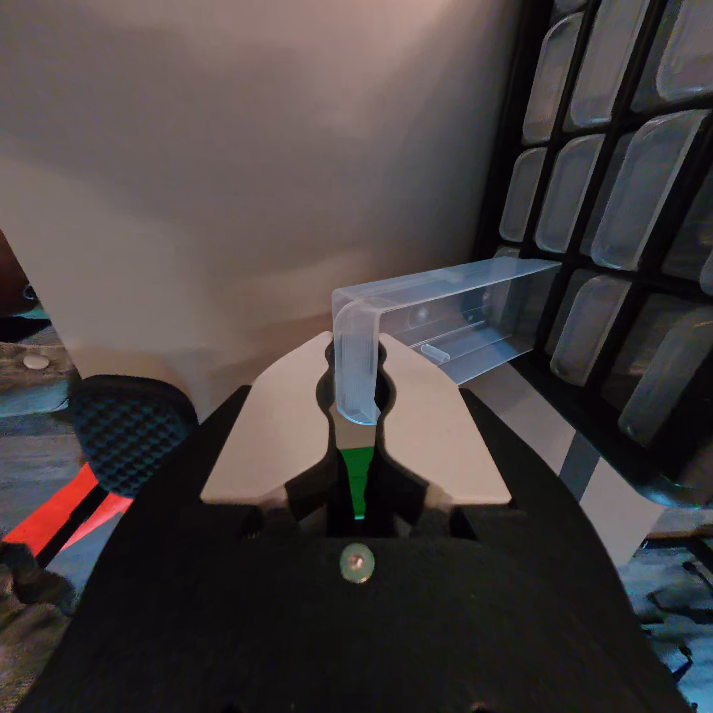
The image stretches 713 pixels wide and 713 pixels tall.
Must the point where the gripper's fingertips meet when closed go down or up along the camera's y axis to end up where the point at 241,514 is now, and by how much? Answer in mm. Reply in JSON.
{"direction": "down", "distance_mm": 40}

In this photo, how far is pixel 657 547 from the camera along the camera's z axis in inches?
67.82

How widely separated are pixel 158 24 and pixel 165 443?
0.356 meters

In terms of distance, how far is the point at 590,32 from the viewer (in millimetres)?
155

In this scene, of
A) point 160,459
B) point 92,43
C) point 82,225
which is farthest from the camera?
point 160,459

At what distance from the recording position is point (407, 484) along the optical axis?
6.8 cm

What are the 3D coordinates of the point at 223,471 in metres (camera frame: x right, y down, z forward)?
(-0.030, 0.026, 0.069)

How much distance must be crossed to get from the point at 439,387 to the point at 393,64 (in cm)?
24.3

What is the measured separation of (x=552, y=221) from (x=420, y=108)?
0.135 metres

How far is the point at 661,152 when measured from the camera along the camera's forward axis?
114mm

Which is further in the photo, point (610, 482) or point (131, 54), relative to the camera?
point (610, 482)

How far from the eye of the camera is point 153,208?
24.5 centimetres

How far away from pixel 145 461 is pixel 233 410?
13.92 inches

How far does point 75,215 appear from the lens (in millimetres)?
245

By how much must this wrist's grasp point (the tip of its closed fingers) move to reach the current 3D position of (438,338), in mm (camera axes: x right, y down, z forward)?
(54, -4, 51)

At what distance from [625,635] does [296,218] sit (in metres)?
0.277

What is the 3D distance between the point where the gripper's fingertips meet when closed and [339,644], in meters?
0.114

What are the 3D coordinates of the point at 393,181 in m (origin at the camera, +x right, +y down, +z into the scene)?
(0.030, -0.142, 0.243)

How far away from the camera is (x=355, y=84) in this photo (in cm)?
21.4

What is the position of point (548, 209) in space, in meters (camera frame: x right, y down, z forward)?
(0.109, -0.084, 0.170)

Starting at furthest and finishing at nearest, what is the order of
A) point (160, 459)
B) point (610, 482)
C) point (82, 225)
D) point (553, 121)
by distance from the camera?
1. point (610, 482)
2. point (160, 459)
3. point (82, 225)
4. point (553, 121)

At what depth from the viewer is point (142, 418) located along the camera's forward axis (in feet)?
1.049

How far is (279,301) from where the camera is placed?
28.5 cm

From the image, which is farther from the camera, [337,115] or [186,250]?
[186,250]

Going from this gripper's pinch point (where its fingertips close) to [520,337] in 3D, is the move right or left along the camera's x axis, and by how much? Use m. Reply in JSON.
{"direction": "right", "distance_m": 0.112}
